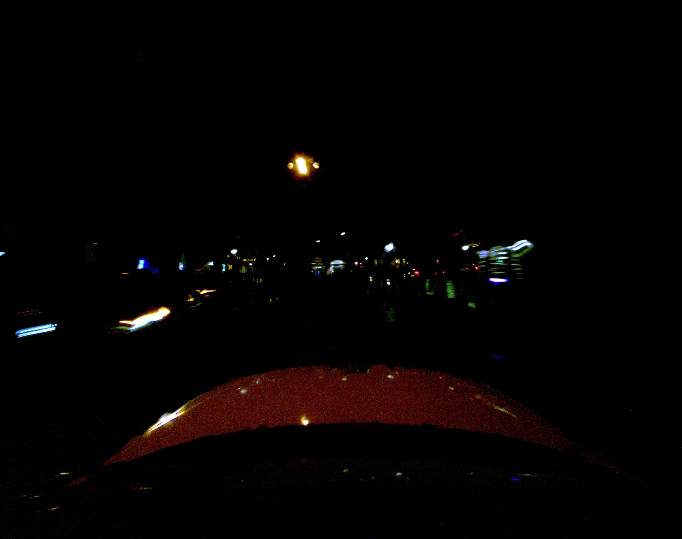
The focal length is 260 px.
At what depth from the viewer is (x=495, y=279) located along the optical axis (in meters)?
8.38

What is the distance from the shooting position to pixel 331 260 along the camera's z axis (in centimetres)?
3406

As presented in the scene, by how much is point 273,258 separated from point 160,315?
29.8 m

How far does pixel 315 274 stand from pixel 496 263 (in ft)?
82.0

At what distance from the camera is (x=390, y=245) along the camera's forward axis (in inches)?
905

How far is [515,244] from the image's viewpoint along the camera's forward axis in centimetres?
771

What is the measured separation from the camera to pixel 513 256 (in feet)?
25.6

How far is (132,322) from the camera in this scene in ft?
12.2

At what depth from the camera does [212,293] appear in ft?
17.2

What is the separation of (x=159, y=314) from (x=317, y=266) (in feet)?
92.1

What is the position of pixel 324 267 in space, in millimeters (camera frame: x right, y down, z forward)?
(-2625, -63, 32123)

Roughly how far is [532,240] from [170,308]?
8387 mm

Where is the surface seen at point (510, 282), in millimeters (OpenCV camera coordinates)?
(4937, 422, 7674)

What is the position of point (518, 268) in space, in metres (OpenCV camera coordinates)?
(5.20, 0.02, 7.67)

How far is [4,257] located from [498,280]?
15911mm

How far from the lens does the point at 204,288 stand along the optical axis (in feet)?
16.9

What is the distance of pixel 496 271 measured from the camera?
8.79m
